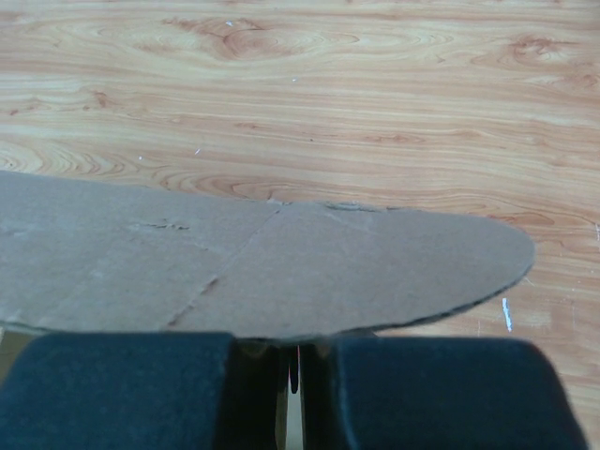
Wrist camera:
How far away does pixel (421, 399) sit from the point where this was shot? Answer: ~31 mm
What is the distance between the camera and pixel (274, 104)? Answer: ~379 mm
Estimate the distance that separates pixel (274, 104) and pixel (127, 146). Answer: ~165 mm
